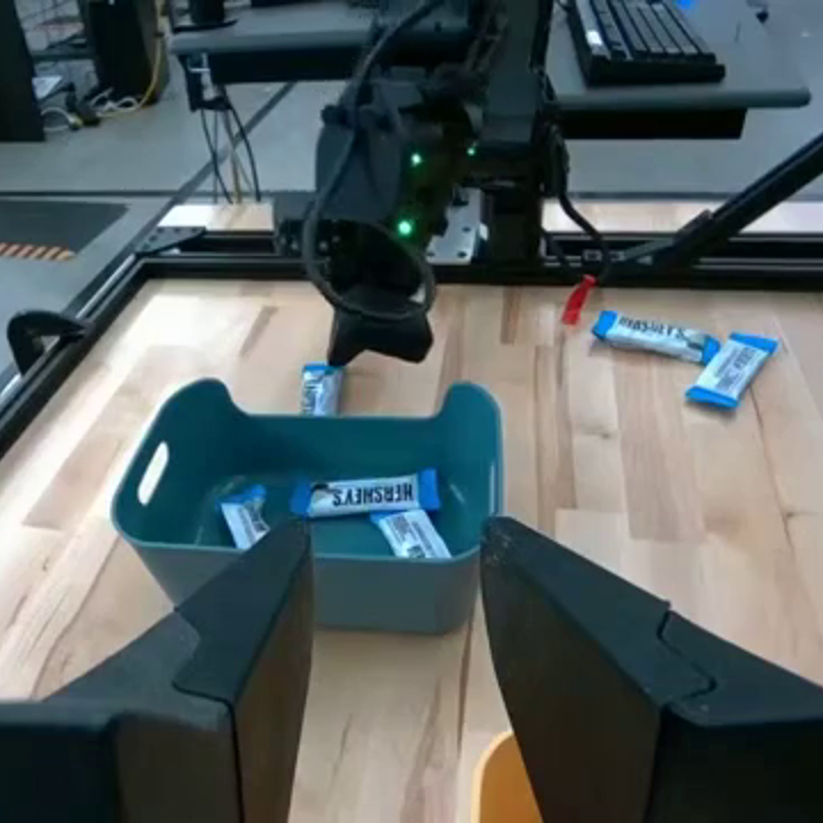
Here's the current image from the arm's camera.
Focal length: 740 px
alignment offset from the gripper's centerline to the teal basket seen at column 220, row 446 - left: 8 centimeters, down: 13 centimeters
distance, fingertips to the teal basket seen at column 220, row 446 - 39 centimeters
